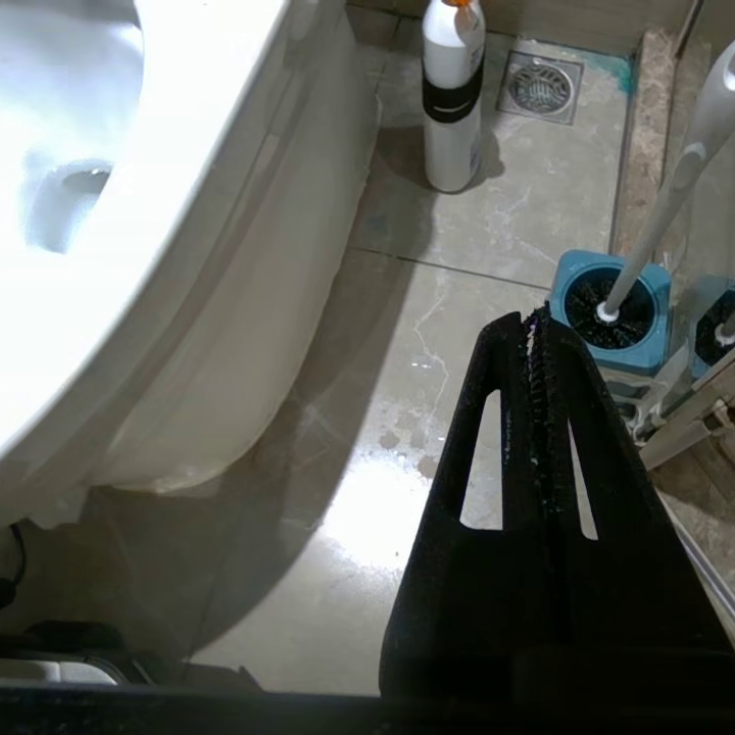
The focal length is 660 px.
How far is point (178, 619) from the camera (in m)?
0.643
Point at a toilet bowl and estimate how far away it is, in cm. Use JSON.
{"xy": [89, 156], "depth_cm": 53.8}
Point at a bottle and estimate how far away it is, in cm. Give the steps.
Pixel: (443, 149)
Edge pixels: (423, 95), (480, 95)
Size in pixels = 480 − 423 = 57 px
True size ≈ 5.7 cm
Distance = focal length × true size ÷ size in pixels = 660 × 5.7 ÷ 57 = 66.0 cm
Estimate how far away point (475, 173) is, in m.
0.813
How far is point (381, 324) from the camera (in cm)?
74.4
